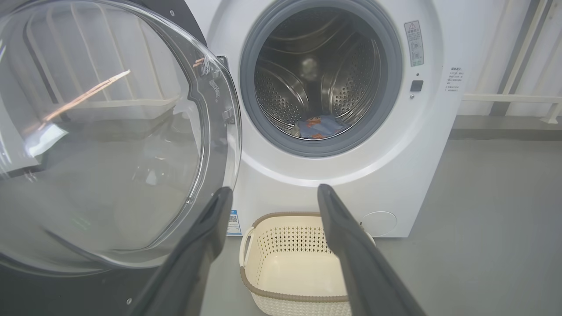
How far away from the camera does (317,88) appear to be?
769 millimetres

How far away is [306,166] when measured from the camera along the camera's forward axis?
1.772ft

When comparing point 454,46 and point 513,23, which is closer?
point 454,46

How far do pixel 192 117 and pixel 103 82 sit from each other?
0.133m

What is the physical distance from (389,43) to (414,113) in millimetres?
162

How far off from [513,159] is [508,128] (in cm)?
31.1

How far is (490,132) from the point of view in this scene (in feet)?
3.971

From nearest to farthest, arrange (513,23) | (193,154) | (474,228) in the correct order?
(193,154) → (474,228) → (513,23)

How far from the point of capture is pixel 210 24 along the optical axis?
1.242 feet

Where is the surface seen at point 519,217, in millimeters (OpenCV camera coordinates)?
(796, 215, 680)

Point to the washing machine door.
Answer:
(109, 132)

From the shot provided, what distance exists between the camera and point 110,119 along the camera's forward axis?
0.214m

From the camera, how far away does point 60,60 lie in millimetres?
162

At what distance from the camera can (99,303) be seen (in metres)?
0.217

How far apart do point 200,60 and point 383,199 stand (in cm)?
51.9

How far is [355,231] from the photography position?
69 millimetres

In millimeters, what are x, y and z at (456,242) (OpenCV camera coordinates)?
(516, 263, 618)

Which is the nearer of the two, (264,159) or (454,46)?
(454,46)
